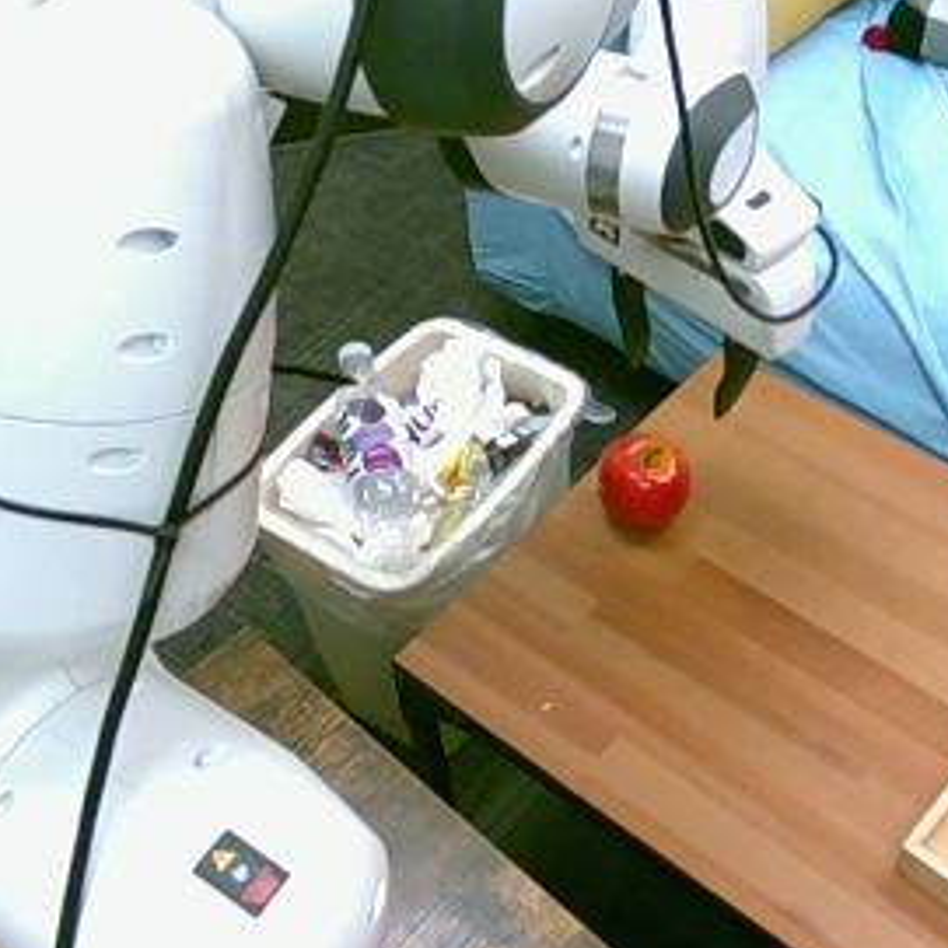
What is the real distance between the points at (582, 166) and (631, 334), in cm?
29.0
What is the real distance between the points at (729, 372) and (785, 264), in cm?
12.0
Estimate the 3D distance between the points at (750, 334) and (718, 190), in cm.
15.9
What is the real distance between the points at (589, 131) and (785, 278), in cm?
19.1
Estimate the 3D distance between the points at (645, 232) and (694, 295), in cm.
5.8
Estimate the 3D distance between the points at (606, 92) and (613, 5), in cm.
19.7
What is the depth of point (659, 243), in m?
0.97
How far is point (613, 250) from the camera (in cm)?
101.8
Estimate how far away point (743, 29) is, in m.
0.82
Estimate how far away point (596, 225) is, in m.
1.02
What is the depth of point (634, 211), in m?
0.80
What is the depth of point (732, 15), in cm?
81.0
